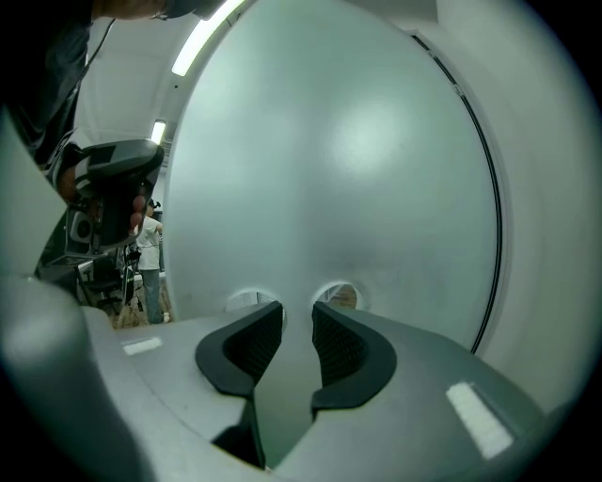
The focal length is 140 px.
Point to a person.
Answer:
[149,265]

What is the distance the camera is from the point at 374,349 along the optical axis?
0.051 m

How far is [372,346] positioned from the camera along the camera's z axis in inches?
2.06

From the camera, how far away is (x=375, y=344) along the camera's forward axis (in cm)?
5.4
